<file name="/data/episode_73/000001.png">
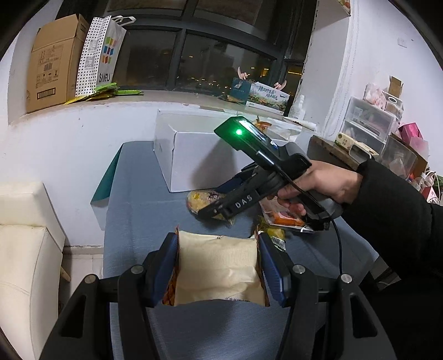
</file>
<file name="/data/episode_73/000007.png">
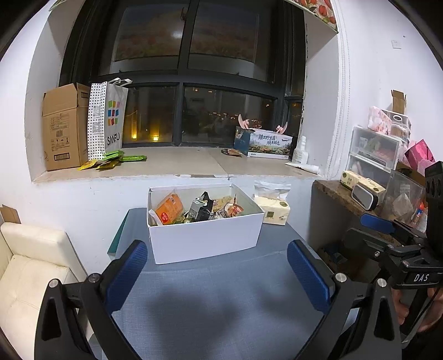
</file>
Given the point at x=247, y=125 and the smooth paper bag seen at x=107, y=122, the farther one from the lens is the point at x=247, y=125.
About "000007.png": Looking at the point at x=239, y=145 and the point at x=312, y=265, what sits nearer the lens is the point at x=312, y=265.
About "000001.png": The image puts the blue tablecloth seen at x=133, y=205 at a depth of 27 centimeters.
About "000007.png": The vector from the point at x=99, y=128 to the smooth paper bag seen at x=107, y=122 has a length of 6 centimeters.
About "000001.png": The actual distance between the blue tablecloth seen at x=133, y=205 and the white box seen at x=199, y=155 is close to 15 centimeters.
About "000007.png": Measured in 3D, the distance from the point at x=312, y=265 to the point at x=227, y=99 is 115 centimeters.
